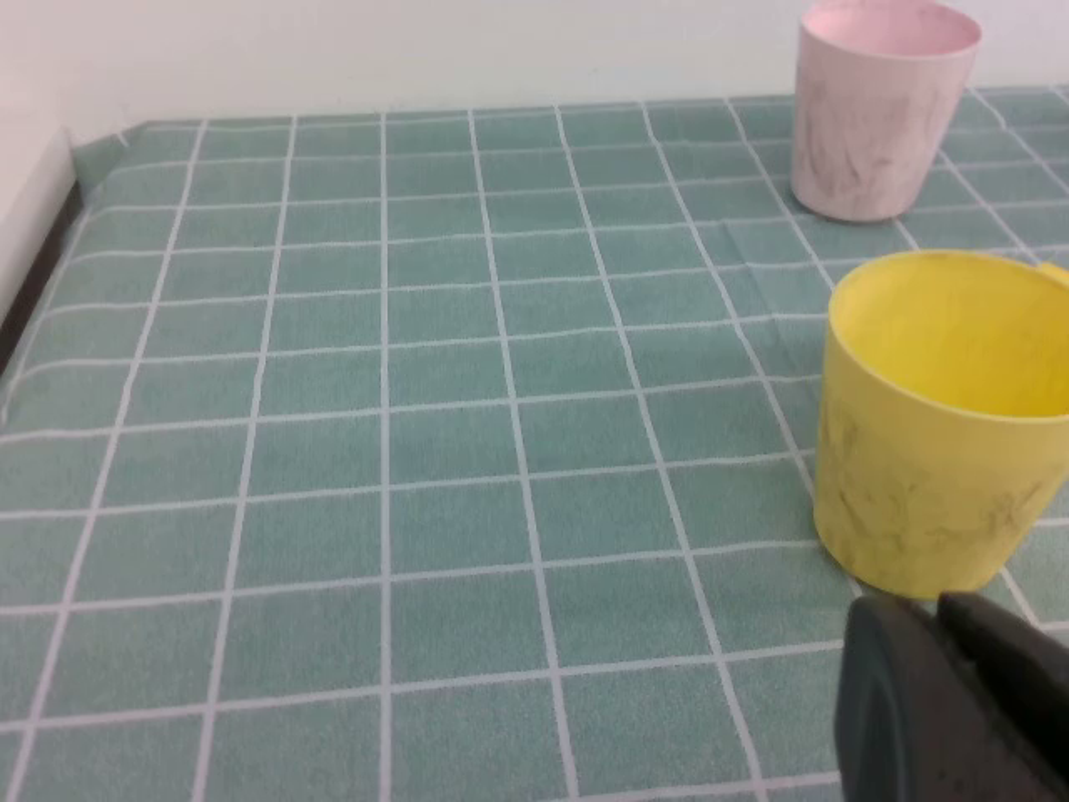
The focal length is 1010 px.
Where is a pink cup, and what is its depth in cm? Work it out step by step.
Location: (877, 106)
Edge pixels: (796, 107), (954, 113)
Apparent span = √((954 - 796)² + (113 - 107)²) = 158 px
True span ≈ 7.0 cm
Depth = focal length · true span / apparent span = 1010 · 7.0 / 158 = 44.7 cm
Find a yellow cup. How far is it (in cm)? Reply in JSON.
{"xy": [946, 420], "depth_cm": 25.9}
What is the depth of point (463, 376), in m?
0.410
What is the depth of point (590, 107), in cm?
60.4
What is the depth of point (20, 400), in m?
0.399
